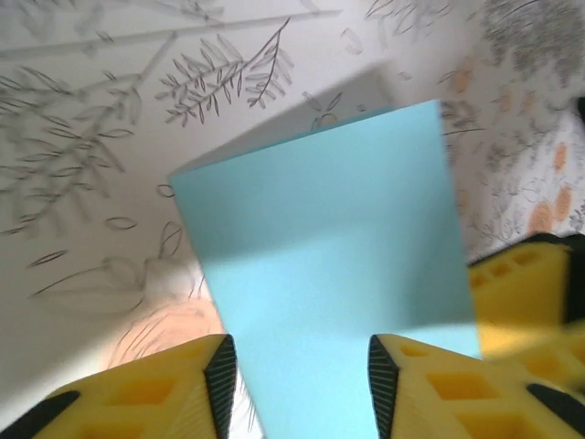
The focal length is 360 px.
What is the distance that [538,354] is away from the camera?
11.1 cm

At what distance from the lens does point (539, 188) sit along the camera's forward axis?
247mm

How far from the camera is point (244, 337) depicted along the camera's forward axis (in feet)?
0.41

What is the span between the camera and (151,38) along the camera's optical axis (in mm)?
97

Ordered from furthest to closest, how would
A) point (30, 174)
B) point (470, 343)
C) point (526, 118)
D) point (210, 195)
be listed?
1. point (526, 118)
2. point (470, 343)
3. point (210, 195)
4. point (30, 174)

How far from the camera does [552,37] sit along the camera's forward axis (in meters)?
0.23

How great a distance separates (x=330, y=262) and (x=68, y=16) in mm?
106

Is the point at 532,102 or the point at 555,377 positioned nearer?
the point at 555,377

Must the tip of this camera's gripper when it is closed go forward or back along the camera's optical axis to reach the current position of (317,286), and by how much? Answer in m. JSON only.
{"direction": "forward", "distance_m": 0.041}

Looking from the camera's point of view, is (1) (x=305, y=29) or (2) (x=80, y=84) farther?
(1) (x=305, y=29)

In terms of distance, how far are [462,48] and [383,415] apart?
0.571 ft

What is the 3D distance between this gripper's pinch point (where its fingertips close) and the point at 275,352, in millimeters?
42

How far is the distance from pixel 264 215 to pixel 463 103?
0.13m

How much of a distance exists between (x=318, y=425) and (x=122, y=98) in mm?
139

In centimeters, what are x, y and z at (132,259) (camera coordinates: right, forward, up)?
(-4.7, 10.1, -1.1)

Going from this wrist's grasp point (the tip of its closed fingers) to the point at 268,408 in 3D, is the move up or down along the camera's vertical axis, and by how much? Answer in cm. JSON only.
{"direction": "down", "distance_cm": 3.7}

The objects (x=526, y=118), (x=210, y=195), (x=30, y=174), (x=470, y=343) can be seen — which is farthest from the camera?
(x=526, y=118)

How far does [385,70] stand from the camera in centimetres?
14.9

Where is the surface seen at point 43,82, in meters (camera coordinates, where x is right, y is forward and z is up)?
(-0.061, 0.085, 0.033)

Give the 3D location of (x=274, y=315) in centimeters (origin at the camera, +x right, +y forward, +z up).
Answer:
(-0.8, 13.0, -3.5)

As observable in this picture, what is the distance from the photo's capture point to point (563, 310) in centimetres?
14.5

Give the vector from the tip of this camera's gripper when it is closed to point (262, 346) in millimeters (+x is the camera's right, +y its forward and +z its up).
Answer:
(-14, 35, -11)

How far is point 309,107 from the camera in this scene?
12.9cm

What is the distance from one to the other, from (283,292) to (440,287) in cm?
6.5

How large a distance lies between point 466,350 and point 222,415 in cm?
11.0

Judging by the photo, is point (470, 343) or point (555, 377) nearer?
point (555, 377)

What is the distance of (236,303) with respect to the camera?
0.399ft
